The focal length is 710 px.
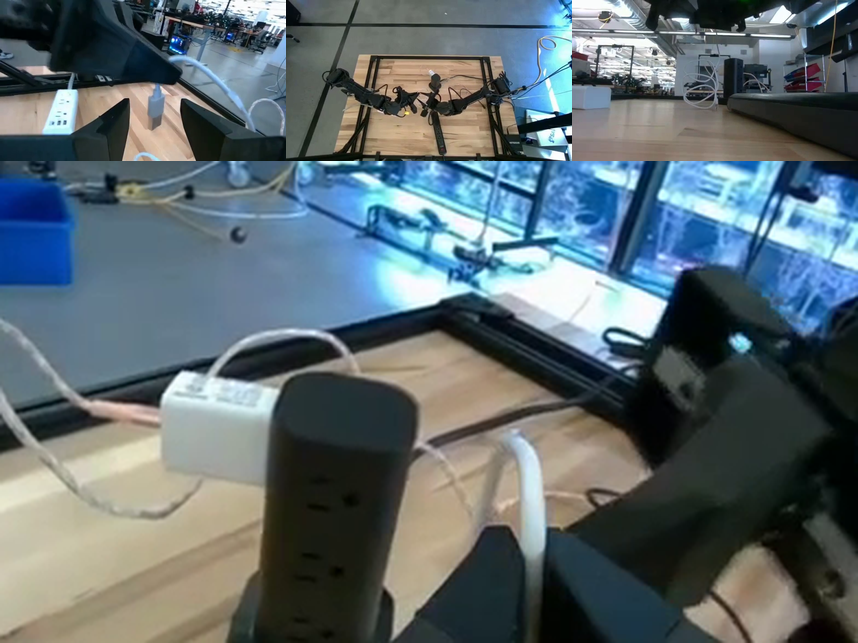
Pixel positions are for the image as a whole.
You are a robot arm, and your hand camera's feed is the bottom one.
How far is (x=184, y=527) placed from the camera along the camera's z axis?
0.451m

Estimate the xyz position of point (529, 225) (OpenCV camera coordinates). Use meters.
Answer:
(0.518, -0.909, 3.726)

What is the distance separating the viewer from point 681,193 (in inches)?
130.03

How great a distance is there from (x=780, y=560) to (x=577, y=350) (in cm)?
62.1

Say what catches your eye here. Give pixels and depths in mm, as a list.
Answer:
- white adapter [225, 420]: 302 mm
- tower [333, 517]: 296 mm

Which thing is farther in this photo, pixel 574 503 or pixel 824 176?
pixel 824 176

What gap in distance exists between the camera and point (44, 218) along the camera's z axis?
9.195 feet

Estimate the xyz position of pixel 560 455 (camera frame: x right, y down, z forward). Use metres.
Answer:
(0.114, 0.047, 0.608)

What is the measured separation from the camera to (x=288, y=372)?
0.642m

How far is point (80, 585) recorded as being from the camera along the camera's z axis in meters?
0.391

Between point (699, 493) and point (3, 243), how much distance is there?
284.8 centimetres

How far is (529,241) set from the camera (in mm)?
3670

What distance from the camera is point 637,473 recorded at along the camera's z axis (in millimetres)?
609

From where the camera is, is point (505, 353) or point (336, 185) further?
point (336, 185)

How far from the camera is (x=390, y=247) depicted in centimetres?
369.3

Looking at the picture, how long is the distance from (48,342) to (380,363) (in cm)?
190.4

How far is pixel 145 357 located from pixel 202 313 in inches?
15.44

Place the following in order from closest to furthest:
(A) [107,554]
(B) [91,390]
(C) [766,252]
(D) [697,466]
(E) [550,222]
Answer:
1. (D) [697,466]
2. (A) [107,554]
3. (B) [91,390]
4. (C) [766,252]
5. (E) [550,222]
